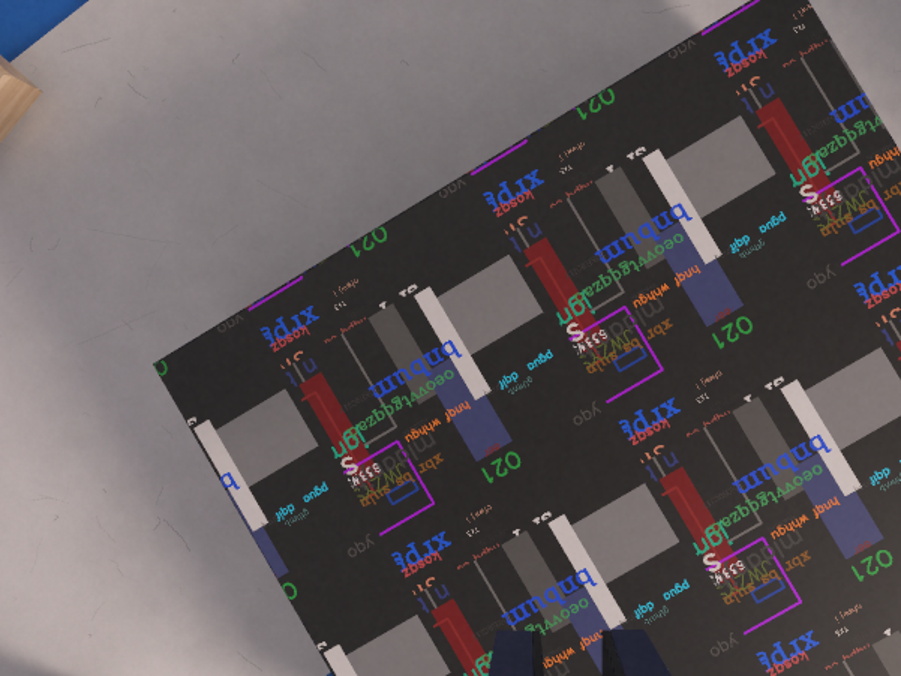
1. Which ways, and how much each, should the gripper shift so its fingertips land on the surface at (336, 87)?
Seen from the gripper's frame, the fingertips reach the surface at (336, 87) by moving 8 centimetres left, 16 centimetres up and 12 centimetres forward.
2. how much do we shift the wrist sideways to center the fingers on the surface at (846, 195)
The TCP must translate sideways to align with the surface at (846, 195), by 8 centimetres right.
3. The box at (652, 408) closer than 20 centimetres to the fingertips?
Yes.
4. Relative to my gripper, is the surface at (723, 441) on the left or the right?
Aligning the TCP with the surface at (723, 441) requires a shift to the right.
5. Tell me the distance from the viewpoint to the surface at (846, 195).
The z-distance from the camera to the surface at (846, 195) is 19 centimetres.
6. How far does the hand need to go straight ahead to be even with the surface at (723, 441)?
Counting only the direction the gripper points, the surface at (723, 441) is ahead of the jaw tips by 5 centimetres.
7. Do the fingers need to come up or go down in the wrist cam's view to aim at the surface at (846, 195)?
In the gripper's camera frame, the direction toward the surface at (846, 195) is up.
